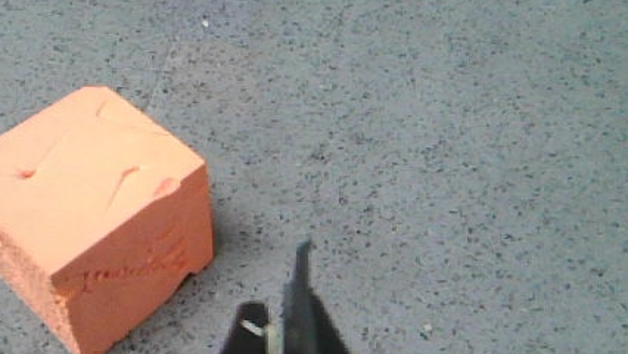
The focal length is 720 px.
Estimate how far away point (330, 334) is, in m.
0.100
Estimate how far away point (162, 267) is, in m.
0.259
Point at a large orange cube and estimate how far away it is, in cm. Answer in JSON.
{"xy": [84, 202], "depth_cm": 23.1}
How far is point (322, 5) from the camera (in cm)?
40.2
